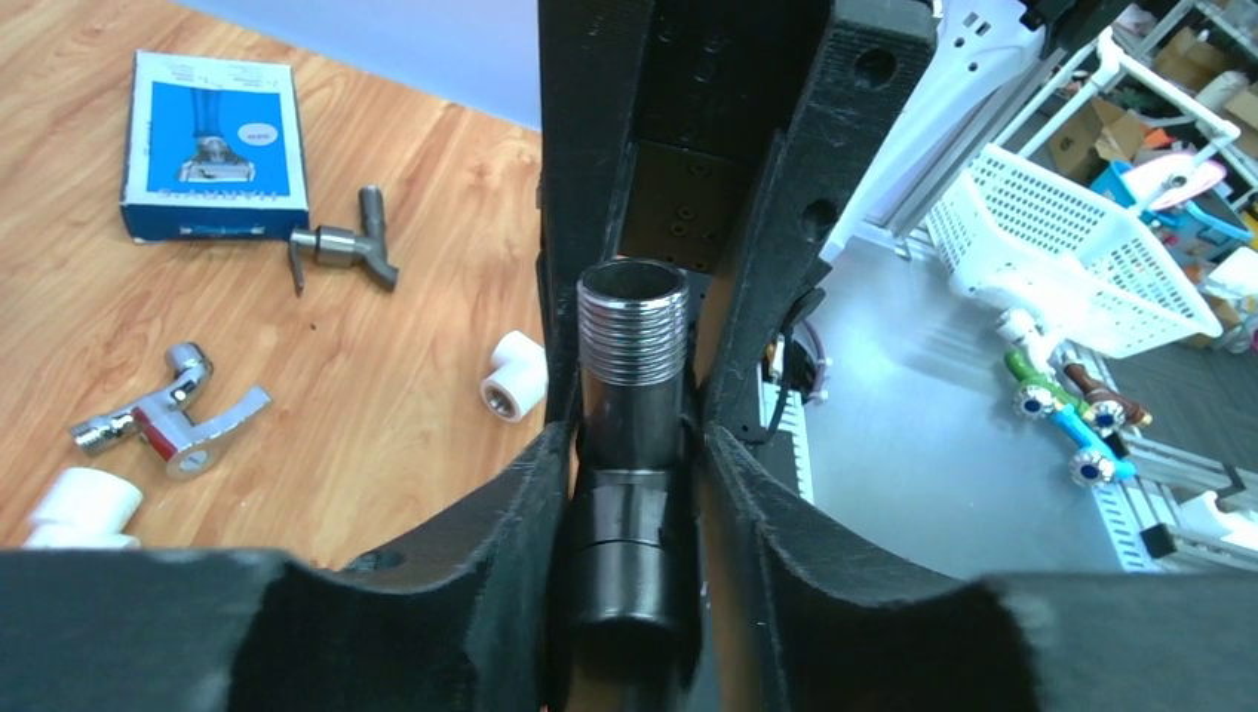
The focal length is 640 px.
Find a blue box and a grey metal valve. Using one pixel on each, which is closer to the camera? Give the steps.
Blue box: at (215, 162), depth ≈ 48.3 cm
Grey metal valve: at (190, 444), depth ≈ 35.7 cm
Comparison: 35.7 < 48.3
Closer: grey metal valve
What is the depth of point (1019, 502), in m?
0.60
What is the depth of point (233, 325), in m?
0.44
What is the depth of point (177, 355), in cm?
39.3
